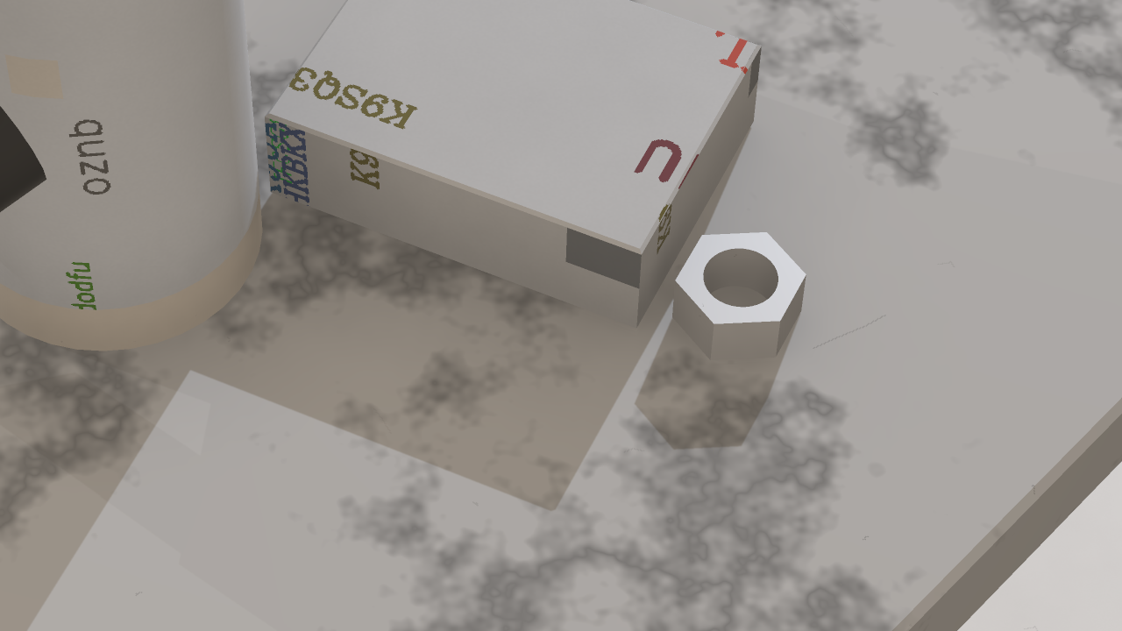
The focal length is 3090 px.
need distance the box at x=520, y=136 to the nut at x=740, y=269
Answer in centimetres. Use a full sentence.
The estimated distance from the nut at x=740, y=269 to the box at x=520, y=136 is 6 centimeters.
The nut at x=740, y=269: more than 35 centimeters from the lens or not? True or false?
True
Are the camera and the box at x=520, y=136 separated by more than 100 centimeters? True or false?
False
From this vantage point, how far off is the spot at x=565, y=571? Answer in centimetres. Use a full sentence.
The camera is separated from the spot at x=565, y=571 by 66 centimeters.
